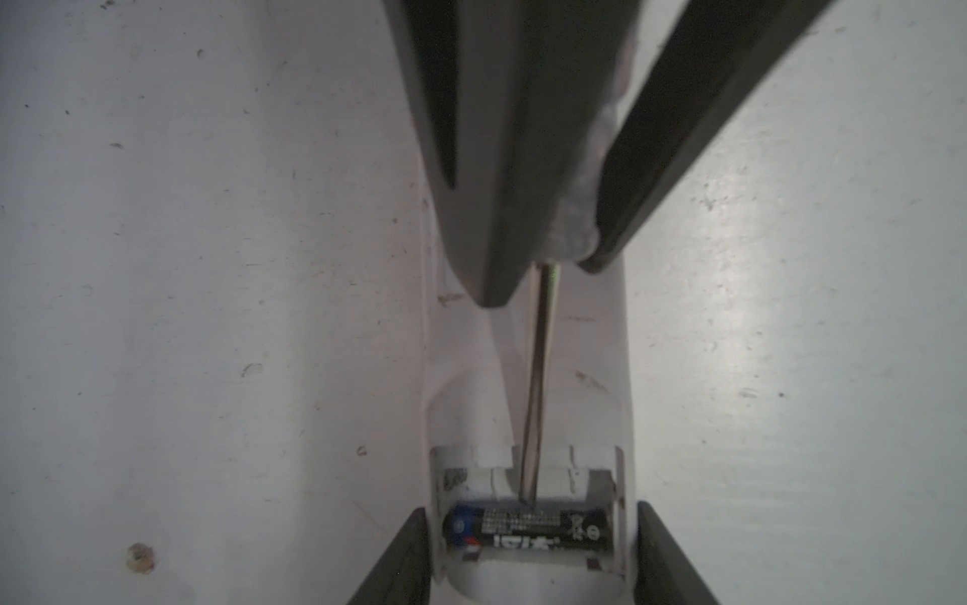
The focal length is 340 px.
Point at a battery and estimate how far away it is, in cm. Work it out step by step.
Pixel: (475, 526)
Endpoints: (443, 525), (610, 530)
Apparent size = sqrt((610 - 443)^2 + (530 - 525)^2) = 167 px
True size: about 3.9 cm
Distance from the camera = focal length * true size / apparent size = 340 * 3.9 / 167 = 7.9 cm
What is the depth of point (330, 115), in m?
0.114
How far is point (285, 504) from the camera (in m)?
0.111
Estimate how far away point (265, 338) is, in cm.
11.4
